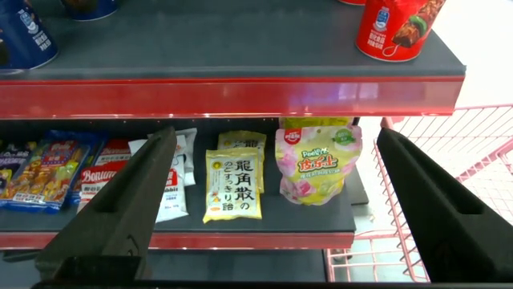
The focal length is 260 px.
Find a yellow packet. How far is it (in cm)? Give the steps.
Pixel: (232, 163)
Endpoints: (228, 149), (232, 218)
Size in pixels = sqrt((232 - 228)**2 + (218 - 149)**2) = 69 px
Real size ~ 17.7 cm
Distance from the camera = focal length * real size / size in pixels = 260 * 17.7 / 69 = 66.7 cm
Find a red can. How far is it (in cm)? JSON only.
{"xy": [397, 20], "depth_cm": 24.8}
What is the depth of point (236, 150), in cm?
69.2
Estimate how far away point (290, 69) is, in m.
0.27
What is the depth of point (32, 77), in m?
0.26
